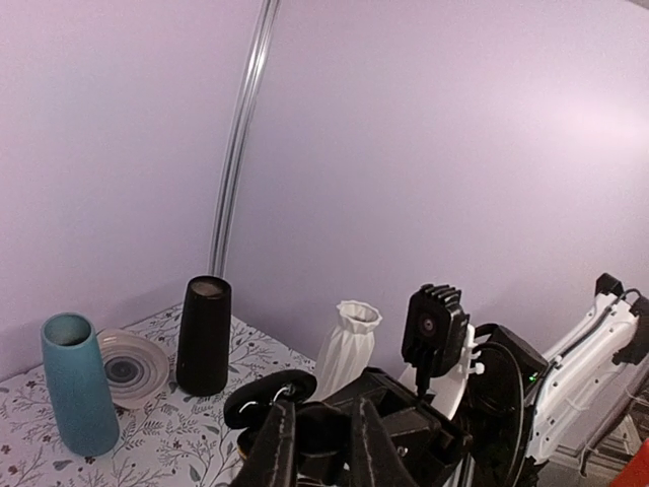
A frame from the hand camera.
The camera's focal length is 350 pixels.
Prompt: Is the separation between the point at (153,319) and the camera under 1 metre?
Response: Yes.

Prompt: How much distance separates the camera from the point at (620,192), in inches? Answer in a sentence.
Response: The depth of the point at (620,192) is 17.9 inches.

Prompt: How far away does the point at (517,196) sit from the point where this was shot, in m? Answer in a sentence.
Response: Relative to the camera, the point at (517,196) sits at a depth of 0.551 metres.

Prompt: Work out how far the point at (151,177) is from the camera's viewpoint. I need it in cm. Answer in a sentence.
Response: Measured from the camera, the point at (151,177) is 61.4 centimetres away.

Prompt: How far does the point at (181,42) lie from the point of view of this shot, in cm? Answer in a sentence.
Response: In camera coordinates, the point at (181,42) has a depth of 54.2 centimetres.

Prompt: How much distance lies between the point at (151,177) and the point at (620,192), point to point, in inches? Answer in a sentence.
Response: The actual distance between the point at (151,177) and the point at (620,192) is close to 34.7 inches.

